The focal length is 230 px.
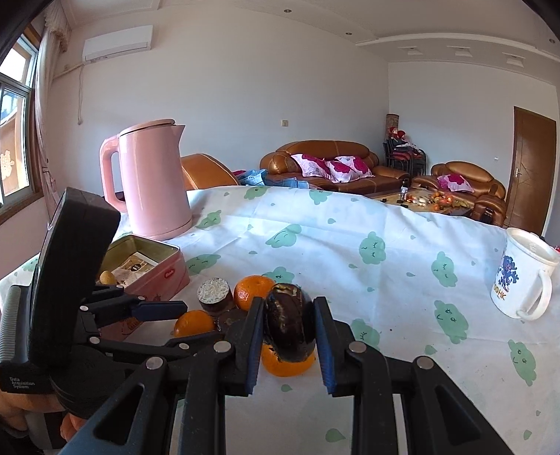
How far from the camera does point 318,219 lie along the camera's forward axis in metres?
0.392

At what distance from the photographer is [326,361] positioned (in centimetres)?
7.2

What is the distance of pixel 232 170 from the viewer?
264.9cm

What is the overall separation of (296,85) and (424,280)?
319.2 cm

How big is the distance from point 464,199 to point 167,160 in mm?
3117

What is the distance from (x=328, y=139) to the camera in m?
3.259

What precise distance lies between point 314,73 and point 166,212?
335.3cm

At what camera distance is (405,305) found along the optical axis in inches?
8.54

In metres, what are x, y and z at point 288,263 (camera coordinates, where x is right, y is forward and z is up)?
(0.011, 0.313, -0.050)

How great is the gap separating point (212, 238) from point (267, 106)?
2724 millimetres

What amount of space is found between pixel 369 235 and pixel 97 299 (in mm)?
368

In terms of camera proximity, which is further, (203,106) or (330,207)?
(203,106)

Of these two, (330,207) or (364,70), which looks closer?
(330,207)

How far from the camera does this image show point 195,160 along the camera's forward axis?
1.405 meters

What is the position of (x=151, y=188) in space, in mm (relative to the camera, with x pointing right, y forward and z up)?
(-238, 369, 75)

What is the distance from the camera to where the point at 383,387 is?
1.94 inches

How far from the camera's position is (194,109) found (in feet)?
7.106

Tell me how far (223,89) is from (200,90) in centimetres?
28.0

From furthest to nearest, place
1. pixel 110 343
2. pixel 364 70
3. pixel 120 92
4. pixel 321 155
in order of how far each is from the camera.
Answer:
pixel 364 70 → pixel 321 155 → pixel 120 92 → pixel 110 343

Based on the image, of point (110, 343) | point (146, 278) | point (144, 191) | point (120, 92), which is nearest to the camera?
point (110, 343)

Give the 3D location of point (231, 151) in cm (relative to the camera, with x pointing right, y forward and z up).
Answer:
(-58.0, 256.9, 90.7)

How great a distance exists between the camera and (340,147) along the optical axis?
3.074 metres

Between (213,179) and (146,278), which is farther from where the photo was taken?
(213,179)
